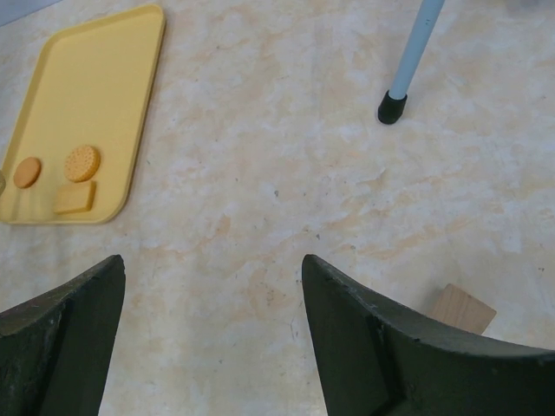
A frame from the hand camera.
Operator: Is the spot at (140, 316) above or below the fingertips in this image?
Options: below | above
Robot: below
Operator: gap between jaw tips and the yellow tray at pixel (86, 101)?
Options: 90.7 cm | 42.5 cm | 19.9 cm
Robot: 42.5 cm
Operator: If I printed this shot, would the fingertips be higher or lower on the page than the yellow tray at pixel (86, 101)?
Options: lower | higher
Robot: lower
